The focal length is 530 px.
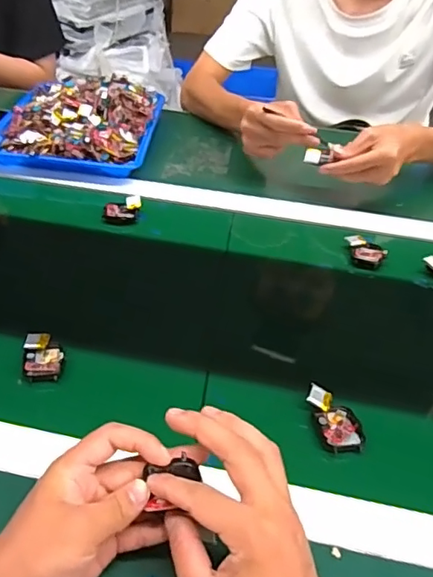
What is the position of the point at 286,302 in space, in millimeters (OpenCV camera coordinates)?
(150, 29, 1199)

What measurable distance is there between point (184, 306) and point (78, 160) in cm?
59.9

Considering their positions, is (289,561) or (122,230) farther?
(122,230)

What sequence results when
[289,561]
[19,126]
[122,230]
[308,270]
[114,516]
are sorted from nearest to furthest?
1. [289,561]
2. [114,516]
3. [122,230]
4. [19,126]
5. [308,270]

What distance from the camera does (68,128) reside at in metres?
0.803

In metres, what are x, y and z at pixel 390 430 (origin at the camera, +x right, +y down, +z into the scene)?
(0.248, 0.203, 0.805)

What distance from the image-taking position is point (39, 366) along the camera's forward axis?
1.570ft

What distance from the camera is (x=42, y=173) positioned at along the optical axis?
0.742 meters

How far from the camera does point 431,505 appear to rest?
0.743 meters

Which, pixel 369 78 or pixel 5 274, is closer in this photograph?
pixel 369 78

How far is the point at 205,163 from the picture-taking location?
2.700 feet

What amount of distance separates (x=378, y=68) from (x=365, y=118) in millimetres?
97

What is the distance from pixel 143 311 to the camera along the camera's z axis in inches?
52.01

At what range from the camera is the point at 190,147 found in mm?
871

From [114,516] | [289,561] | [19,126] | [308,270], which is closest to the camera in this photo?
[289,561]

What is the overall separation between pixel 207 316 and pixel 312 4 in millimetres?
680

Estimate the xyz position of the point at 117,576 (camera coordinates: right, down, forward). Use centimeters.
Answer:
(-6.9, 19.5, 36.2)

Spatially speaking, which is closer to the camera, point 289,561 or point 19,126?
point 289,561

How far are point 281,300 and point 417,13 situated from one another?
593 millimetres

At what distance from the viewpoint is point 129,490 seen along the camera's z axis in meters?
0.343

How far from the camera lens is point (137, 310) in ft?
4.358

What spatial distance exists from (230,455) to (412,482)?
1.759ft

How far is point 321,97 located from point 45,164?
21.46 inches
